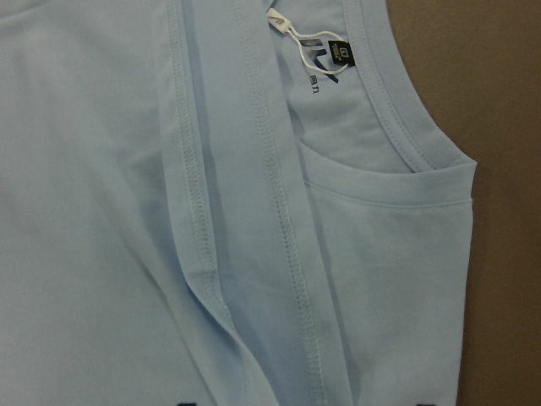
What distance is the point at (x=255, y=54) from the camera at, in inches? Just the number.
9
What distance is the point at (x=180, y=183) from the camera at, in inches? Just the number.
9
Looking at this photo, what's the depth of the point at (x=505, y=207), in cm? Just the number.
19
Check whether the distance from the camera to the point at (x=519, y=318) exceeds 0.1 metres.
yes
